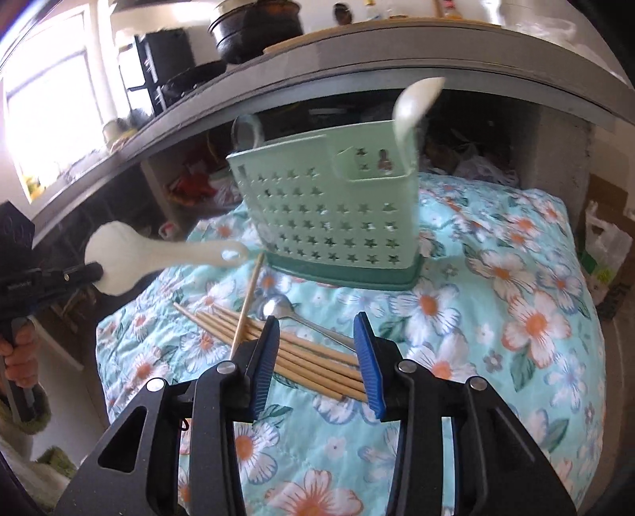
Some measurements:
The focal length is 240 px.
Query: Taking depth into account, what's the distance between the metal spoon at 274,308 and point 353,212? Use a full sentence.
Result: The distance separating the metal spoon at 274,308 and point 353,212 is roughly 4.7 inches.
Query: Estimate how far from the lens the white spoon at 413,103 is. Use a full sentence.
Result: In this image, the depth of the white spoon at 413,103 is roughly 5.0 inches.
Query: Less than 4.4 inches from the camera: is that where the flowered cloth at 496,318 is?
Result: No.
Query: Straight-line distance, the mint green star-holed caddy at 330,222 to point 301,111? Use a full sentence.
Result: The straight-line distance between the mint green star-holed caddy at 330,222 and point 301,111 is 32.6 inches.
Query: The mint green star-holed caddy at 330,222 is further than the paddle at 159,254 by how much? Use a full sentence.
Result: Seen from the camera, the mint green star-holed caddy at 330,222 lies further off than the paddle at 159,254 by about 1.5 inches.
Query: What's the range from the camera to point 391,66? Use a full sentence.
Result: From the viewpoint of this photo, point 391,66 is 10.4 inches away.
